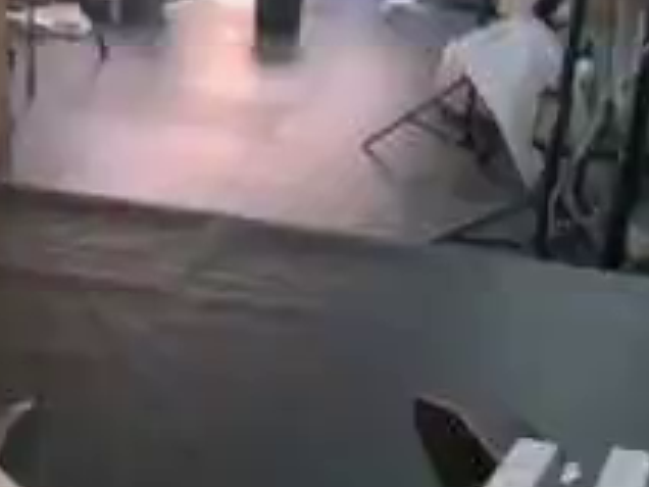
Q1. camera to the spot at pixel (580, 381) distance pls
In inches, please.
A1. 18.8 inches

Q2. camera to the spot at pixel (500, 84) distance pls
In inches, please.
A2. 137.8 inches

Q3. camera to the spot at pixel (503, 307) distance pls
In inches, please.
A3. 21.3 inches

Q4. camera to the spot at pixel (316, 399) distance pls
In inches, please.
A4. 17.3 inches

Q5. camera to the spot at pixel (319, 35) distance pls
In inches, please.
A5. 218.3 inches

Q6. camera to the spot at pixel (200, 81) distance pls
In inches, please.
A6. 173.6 inches

